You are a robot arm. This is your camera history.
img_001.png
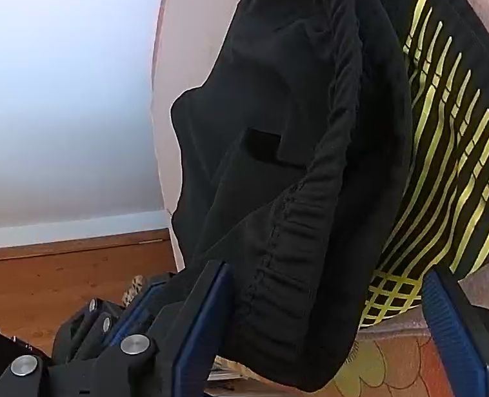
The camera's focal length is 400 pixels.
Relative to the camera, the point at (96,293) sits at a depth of 67.8 inches.
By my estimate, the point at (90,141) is 46.8 inches from the camera.
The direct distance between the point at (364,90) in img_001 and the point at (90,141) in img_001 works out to 47.4 inches.
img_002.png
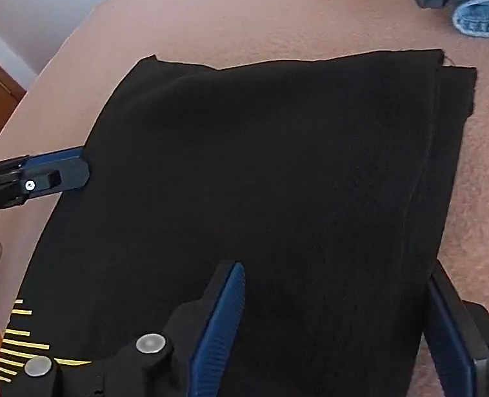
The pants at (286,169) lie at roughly 6.1 inches from the camera.
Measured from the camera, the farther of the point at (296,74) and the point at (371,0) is the point at (371,0).
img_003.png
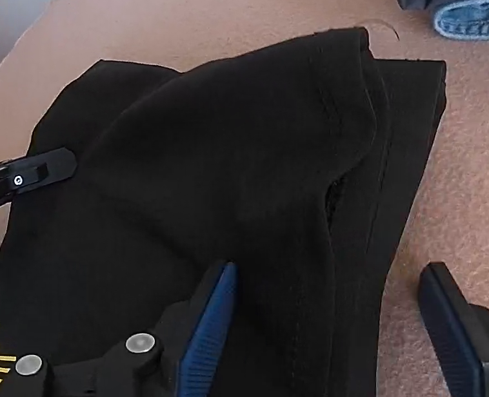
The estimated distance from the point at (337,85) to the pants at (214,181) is 2.2 inches.
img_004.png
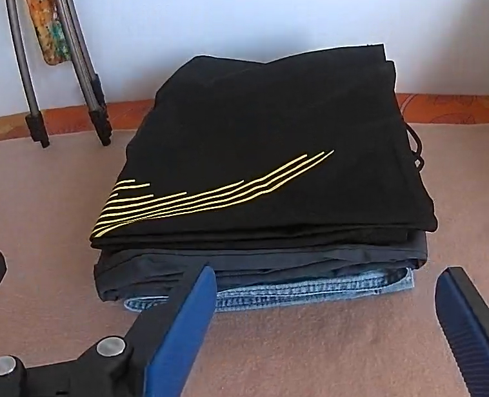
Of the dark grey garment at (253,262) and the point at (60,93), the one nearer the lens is the dark grey garment at (253,262).
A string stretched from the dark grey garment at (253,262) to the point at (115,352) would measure 5.5 inches.
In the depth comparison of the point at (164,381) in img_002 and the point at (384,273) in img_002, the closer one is the point at (164,381) in img_002.
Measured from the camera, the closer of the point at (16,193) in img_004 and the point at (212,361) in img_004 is the point at (212,361) in img_004.
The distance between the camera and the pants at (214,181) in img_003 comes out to 5.9 inches.
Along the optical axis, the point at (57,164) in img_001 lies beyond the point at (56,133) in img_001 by 7.3 inches.
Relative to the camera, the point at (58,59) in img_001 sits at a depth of 31.1 inches.
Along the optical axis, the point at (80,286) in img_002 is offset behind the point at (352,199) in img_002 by 2.5 inches.
